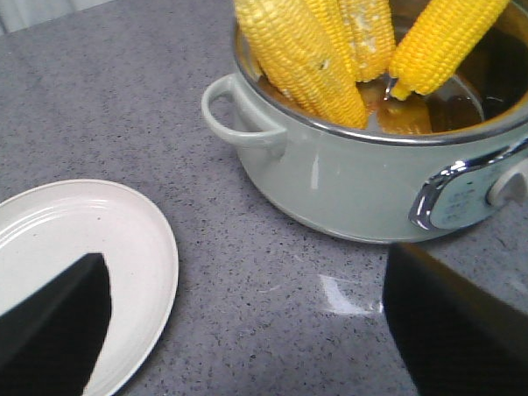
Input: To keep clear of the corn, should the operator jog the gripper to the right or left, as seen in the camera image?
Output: Left
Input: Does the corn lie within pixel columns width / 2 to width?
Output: Yes
